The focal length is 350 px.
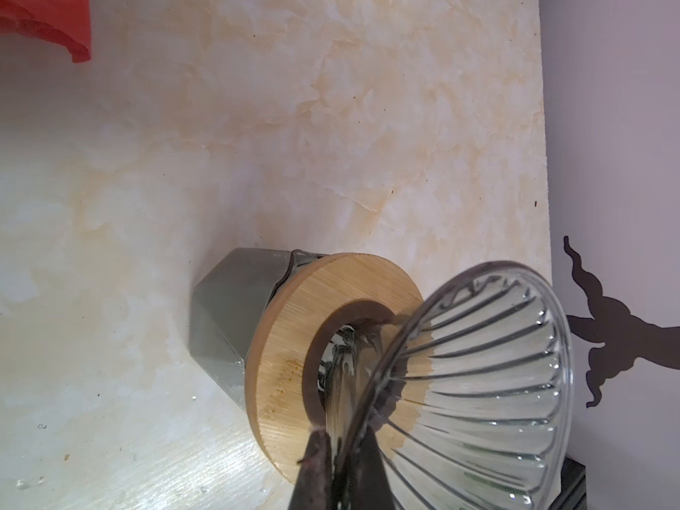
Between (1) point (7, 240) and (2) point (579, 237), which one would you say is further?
(2) point (579, 237)

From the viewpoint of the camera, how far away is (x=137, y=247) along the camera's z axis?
0.198 m

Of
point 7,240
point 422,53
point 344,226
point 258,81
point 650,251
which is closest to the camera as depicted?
point 7,240

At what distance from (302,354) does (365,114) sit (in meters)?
0.216

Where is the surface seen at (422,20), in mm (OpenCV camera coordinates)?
(78, -207, 330)

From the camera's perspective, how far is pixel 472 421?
0.473ft

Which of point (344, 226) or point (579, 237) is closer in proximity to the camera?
point (344, 226)

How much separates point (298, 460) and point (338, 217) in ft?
0.578

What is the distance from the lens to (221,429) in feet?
0.750

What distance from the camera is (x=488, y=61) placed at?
39.2cm

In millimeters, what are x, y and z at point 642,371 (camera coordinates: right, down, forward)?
(422, 153, 489)

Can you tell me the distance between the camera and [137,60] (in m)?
0.195

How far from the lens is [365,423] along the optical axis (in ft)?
0.272

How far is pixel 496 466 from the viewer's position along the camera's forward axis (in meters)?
0.138

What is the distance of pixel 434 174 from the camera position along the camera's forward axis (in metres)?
0.344

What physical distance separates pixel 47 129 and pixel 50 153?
0.011 m

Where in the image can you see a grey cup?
[220, 309]

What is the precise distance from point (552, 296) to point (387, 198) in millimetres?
199

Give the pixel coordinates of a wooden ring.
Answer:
(280, 345)
